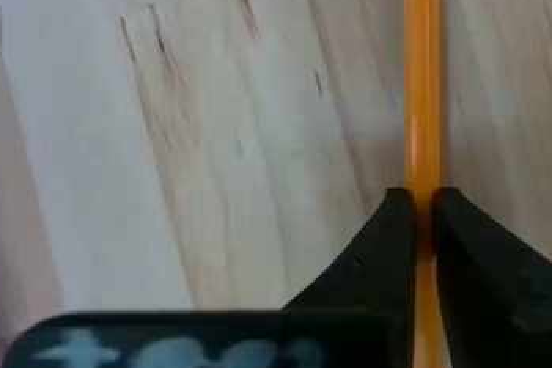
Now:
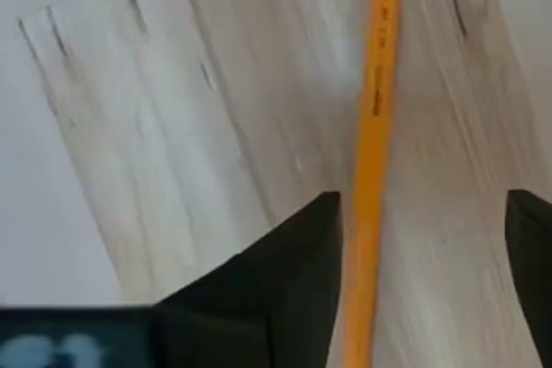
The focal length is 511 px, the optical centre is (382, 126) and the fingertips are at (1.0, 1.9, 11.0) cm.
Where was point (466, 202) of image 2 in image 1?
out of view
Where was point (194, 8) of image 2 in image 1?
[312, 7]
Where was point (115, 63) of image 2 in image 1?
[218, 68]
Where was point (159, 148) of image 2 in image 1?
[258, 167]
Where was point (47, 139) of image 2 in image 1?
[136, 149]
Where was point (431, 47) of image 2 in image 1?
out of view
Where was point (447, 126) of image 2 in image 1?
out of view
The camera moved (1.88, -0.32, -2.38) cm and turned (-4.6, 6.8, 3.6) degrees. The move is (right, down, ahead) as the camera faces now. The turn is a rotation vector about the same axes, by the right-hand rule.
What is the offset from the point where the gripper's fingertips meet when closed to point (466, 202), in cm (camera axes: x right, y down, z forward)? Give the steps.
In image 1: out of view, so can't triangulate
Depth ≈ 13.3 cm
Right of the camera = (x − centre x) × depth ÷ focal length = (466 − 382) × 13.3 ÷ 511 = 2.2 cm
Down from the camera = (y − centre y) × depth ÷ focal length = (202 − 126) × 13.3 ÷ 511 = 2.0 cm
From the fingertips = (right, down, depth) − fingertips = (2.2, 2.0, 13.3) − (1.0, 1.9, 11.0) = (1.2, 0.1, 2.3) cm
Between the fingers? no
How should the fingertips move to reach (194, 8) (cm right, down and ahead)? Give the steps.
In image 1: (312, 7)
Lens distortion: small
Corrected for the turn = (312, 7) rotated by (4.6, -6.8, -3.6) degrees = (237, -34)
Shift in x = 237 − 194 = 43 px
Pixels from centre = 237 − 382 = -145 px
Depth = (focal length × move right − pixels from centre × move ahead) ÷ shift = (511 × 1.88 − (-145) × (-2.38)) ÷ 43 = (960.68 − 345.1) ÷ 43 = 615.58 ÷ 43 = 14.3 cm
Right of the camera = (x − centre x) × depth ÷ focal length = (194 − 382) × 14.3 ÷ 511 = -5.3 cm
Down from the camera = (y − centre y) × depth ÷ focal length = (8 − 126) × 14.3 ÷ 511 = -3.3 cm
From the fingertips = (right, down, depth) − fingertips = (-5.3, -3.3, 14.3) − (1.0, 1.9, 11.0) = (-6.3, -5.2, 3.3) cm
Between the fingers? no
